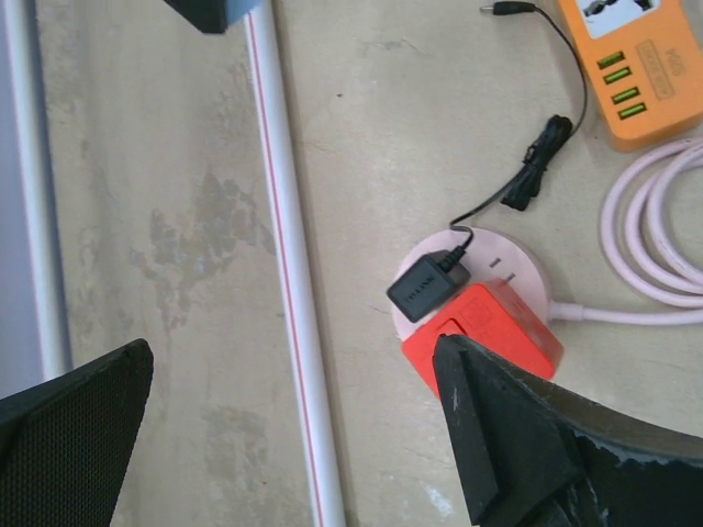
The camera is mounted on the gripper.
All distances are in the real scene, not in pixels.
The distance separating the spot at pixel (642, 427) and the spot at pixel (224, 68) is roughly 448 mm.
The spot at pixel (244, 355) appears at a camera distance of 433 mm.
From the viewpoint of this photo, the spot at pixel (492, 36) is 327 mm away.
When the spot at pixel (654, 30) and the spot at pixel (224, 68) are compared by distance to the camera, the closer is the spot at pixel (654, 30).
Taking depth into account, the spot at pixel (492, 36) and the spot at pixel (244, 355) are 327 mm apart.
